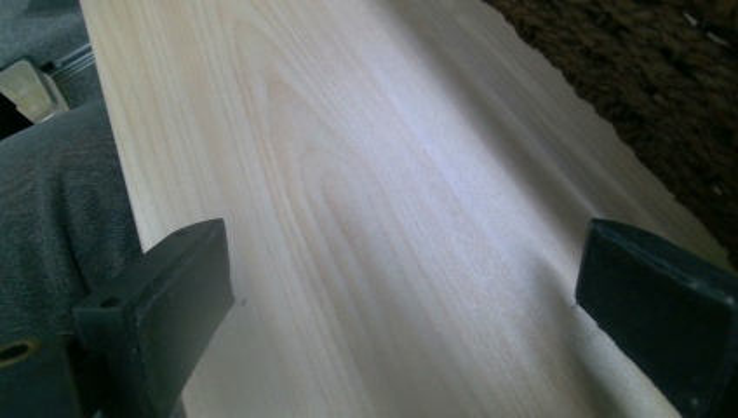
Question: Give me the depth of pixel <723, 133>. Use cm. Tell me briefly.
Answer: Somewhere near 9.0 centimetres.

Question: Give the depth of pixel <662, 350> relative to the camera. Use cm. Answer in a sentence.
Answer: That's 6.8 centimetres.

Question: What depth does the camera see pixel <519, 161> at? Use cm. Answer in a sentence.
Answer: It's roughly 12.7 centimetres from the lens.

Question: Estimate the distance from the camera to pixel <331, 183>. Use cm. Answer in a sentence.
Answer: The depth is 13.6 centimetres.

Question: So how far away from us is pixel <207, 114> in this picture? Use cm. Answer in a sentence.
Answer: It's about 15.8 centimetres away.

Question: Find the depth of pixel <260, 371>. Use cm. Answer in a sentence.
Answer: The camera is 11.7 centimetres from pixel <260, 371>.

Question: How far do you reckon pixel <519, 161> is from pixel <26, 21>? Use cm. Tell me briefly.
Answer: About 168.8 centimetres, straight-line.

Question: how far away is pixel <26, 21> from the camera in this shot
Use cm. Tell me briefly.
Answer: Approximately 121.5 centimetres.

